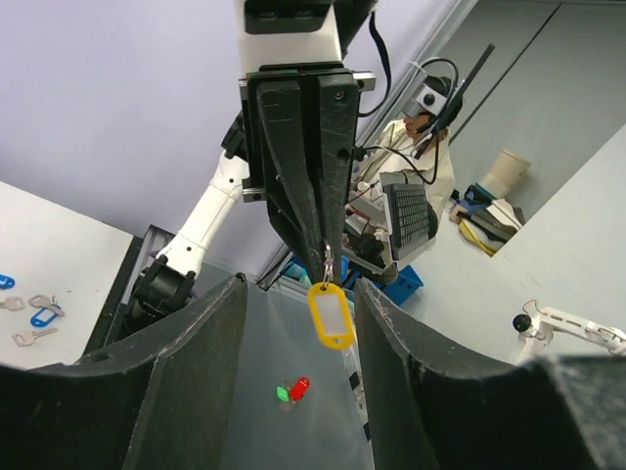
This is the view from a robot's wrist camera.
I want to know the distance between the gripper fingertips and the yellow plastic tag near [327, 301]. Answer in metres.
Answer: 0.067 m
